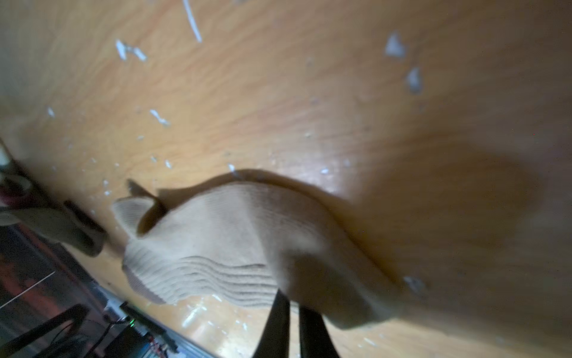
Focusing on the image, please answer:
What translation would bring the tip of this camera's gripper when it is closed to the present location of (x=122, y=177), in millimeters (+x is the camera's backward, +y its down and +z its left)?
(-36, -51, 110)

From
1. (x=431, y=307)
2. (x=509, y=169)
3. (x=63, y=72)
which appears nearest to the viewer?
(x=509, y=169)

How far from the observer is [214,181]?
89 millimetres

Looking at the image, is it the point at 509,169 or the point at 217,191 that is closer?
the point at 509,169

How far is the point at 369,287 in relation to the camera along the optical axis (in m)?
0.07

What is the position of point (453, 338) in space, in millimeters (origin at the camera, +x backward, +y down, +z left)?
(-69, 52, -57)

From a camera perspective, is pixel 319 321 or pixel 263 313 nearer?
pixel 319 321

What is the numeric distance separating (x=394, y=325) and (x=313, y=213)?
5.7 cm

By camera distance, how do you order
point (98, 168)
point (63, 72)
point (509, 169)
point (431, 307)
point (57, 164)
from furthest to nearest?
point (57, 164) → point (98, 168) → point (63, 72) → point (431, 307) → point (509, 169)

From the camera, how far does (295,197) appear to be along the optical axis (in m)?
0.07

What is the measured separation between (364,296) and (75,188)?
26.5 centimetres

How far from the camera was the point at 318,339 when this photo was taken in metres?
0.06

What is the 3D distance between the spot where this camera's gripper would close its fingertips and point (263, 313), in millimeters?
51

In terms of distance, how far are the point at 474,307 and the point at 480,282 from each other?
0.035 feet

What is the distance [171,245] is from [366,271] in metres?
0.12

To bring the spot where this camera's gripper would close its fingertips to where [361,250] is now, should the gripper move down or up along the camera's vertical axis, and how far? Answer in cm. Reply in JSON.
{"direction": "up", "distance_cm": 2.7}

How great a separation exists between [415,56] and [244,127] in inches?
1.95

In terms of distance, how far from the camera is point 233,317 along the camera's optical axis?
163 mm

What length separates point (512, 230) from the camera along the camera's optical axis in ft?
0.15

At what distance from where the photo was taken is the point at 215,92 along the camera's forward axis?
2.62 inches

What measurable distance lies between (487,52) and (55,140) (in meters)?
0.25

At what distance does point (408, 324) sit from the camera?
7.6cm

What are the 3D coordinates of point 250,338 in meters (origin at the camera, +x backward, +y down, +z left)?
(-0.167, 0.125, 0.032)

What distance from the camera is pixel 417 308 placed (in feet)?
0.23

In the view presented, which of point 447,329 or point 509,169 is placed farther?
point 447,329

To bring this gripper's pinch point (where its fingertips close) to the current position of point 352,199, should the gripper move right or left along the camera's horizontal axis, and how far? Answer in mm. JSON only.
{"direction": "right", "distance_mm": 19}

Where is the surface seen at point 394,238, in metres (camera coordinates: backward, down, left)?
(-0.062, 0.017, -0.033)
